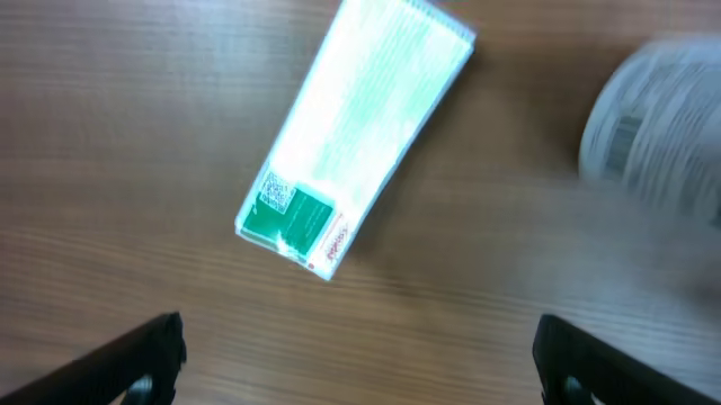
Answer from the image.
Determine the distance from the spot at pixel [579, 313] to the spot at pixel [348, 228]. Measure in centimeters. 14.0 cm
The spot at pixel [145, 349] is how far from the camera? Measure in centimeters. 7.9 cm
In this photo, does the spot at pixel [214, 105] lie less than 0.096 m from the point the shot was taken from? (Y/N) N
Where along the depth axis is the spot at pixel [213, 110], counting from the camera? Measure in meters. 0.180 m
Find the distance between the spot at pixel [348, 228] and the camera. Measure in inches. 6.2 in
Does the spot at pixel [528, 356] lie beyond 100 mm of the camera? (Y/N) Y
